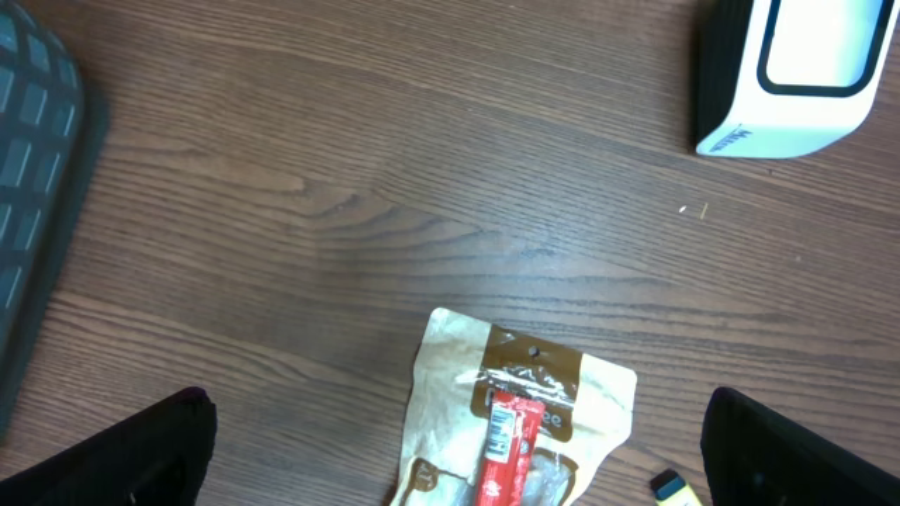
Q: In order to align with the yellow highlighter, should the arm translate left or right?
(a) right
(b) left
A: a
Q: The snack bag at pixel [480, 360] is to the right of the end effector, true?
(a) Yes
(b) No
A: a
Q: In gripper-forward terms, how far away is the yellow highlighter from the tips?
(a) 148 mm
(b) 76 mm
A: a
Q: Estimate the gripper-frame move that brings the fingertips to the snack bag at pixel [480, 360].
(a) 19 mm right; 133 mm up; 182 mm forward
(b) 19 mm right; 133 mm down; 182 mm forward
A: b
